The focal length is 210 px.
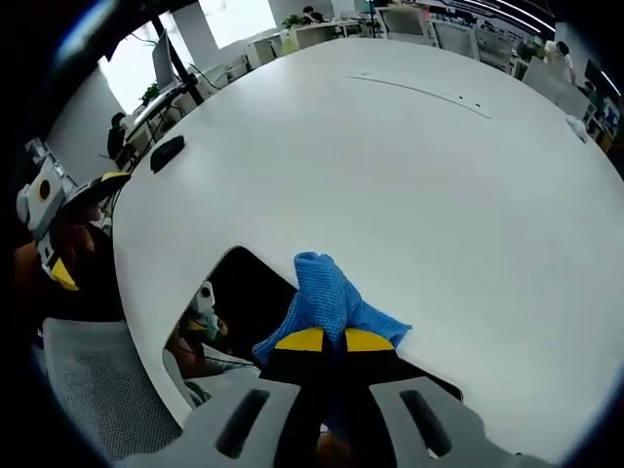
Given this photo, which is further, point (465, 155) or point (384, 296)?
point (465, 155)

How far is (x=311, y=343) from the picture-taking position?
0.086 m

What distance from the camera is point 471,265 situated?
129mm

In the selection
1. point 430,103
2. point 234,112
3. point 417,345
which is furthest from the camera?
point 234,112

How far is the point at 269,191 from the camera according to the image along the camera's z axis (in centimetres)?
20.4

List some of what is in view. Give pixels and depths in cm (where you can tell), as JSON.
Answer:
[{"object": "mouse", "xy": [165, 152], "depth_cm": 31.6}, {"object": "mesh chair", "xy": [98, 409]}, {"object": "blue cloth", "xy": [327, 297], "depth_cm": 10.1}, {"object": "mirror", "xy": [239, 301]}]

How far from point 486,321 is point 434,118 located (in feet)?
0.830

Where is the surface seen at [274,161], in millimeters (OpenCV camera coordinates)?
(-55, -88, 226)

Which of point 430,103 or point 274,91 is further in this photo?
point 274,91

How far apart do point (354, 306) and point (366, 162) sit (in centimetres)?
14.7

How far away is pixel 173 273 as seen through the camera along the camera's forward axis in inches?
7.26

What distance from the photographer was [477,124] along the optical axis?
20.2 centimetres

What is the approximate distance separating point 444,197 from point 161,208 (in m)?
0.376

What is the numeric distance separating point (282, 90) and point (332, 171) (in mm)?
303

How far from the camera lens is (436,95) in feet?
0.816

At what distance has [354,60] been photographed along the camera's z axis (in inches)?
15.23

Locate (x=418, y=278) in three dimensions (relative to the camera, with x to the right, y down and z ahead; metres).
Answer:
(0.071, 0.031, 0.135)

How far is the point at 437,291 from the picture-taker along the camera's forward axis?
0.128m
